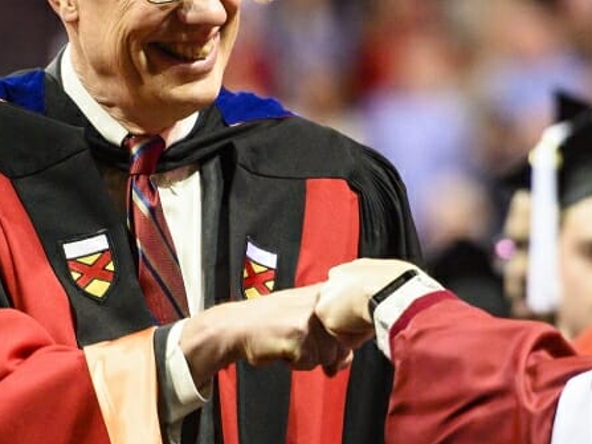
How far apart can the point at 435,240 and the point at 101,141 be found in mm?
12578

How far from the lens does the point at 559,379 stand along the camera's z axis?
5.65 meters

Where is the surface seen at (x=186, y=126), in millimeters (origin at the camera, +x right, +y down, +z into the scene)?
(-195, -170, 6907)

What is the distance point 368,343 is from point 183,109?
0.53 m

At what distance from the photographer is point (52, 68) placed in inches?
277

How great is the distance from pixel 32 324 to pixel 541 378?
892 mm

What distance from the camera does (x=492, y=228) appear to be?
19.1 meters

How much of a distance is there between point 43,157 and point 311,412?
0.63m

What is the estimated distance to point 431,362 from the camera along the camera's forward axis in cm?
575

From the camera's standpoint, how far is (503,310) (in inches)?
519

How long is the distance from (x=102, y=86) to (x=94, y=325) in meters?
0.58

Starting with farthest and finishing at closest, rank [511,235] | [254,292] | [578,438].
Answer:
[511,235] > [254,292] > [578,438]

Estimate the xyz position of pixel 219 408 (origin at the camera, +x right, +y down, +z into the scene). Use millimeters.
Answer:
(-127, 310, 6443)

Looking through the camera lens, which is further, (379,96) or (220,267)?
(379,96)

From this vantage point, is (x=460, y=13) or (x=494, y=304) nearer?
(x=494, y=304)

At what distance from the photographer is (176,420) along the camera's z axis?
621 centimetres

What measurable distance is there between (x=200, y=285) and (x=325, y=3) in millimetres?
14890

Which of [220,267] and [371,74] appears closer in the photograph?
[220,267]

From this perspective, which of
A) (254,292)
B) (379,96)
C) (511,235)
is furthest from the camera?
(379,96)

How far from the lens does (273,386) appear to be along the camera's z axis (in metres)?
6.56

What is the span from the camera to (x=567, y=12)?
2160cm

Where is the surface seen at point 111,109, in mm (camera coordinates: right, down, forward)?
(-320, -196, 6766)

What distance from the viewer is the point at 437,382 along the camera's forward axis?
5.74 m
